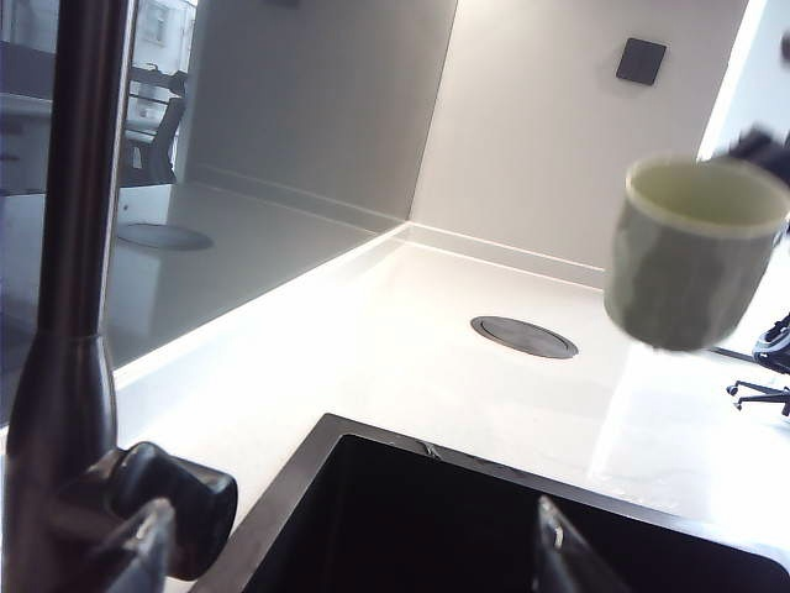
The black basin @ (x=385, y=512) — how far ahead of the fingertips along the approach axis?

0.259 metres

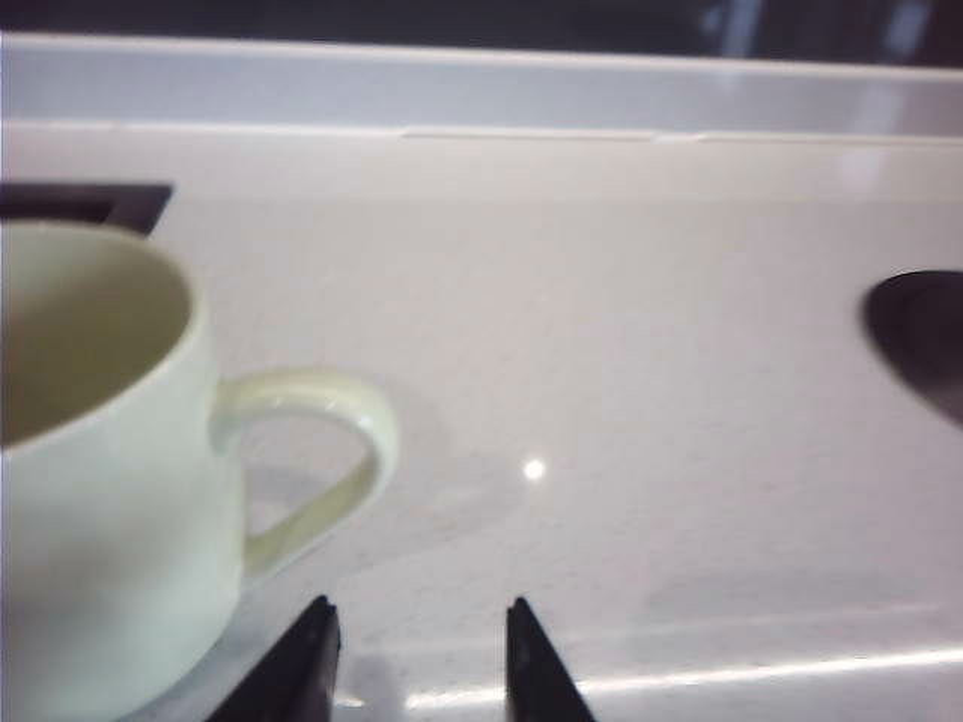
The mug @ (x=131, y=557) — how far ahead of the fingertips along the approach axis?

0.027 metres

